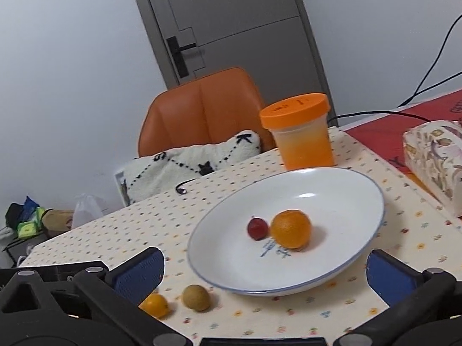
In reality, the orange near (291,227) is 4.0 centimetres wide.
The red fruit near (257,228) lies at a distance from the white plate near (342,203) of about 9.6 centimetres.
